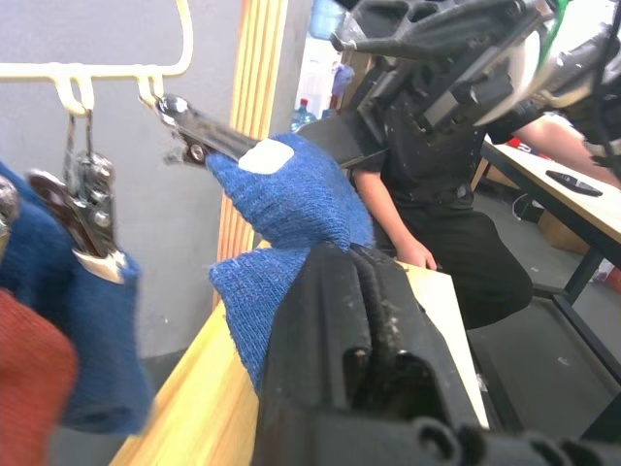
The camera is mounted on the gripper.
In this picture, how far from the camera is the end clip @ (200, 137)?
13.4 centimetres.
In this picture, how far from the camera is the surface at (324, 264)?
8.0 centimetres.
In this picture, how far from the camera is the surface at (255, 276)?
9.8 centimetres.
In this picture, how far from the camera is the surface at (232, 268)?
10.6 centimetres.
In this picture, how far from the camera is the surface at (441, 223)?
94.8 centimetres.
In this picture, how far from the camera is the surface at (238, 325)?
9.3 centimetres.
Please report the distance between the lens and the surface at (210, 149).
13.0 centimetres.
